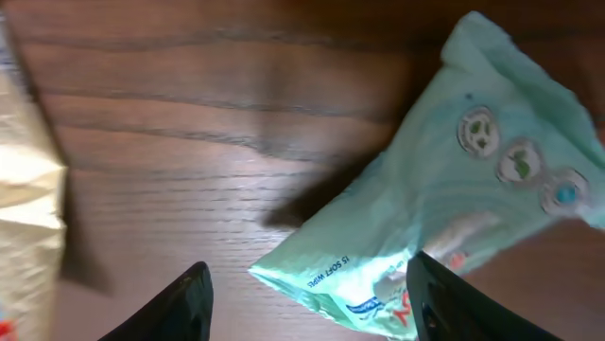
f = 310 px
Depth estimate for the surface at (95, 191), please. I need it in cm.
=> 14.2 cm from the camera.
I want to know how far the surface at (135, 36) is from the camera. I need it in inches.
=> Maybe 4.4 in.
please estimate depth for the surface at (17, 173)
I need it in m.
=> Approximately 0.124 m.
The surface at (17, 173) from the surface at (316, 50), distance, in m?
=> approx 0.130 m
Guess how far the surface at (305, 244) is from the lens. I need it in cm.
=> Its depth is about 11.4 cm.
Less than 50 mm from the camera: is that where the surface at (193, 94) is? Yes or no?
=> no
